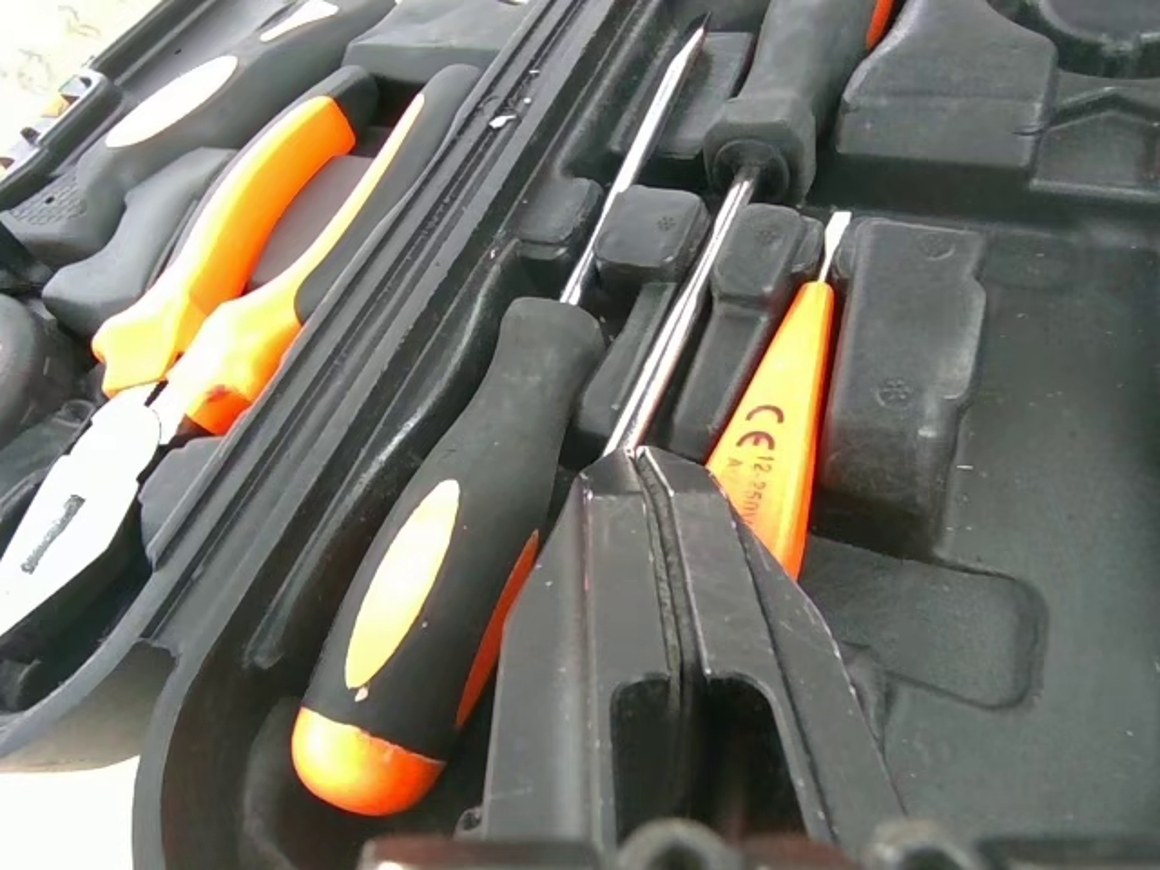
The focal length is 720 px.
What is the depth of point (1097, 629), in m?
0.095
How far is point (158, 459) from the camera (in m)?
0.123
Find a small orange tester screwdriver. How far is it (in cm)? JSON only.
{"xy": [782, 408], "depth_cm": 10.5}
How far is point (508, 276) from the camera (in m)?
0.131
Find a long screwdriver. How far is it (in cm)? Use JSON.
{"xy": [473, 526], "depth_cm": 10.2}
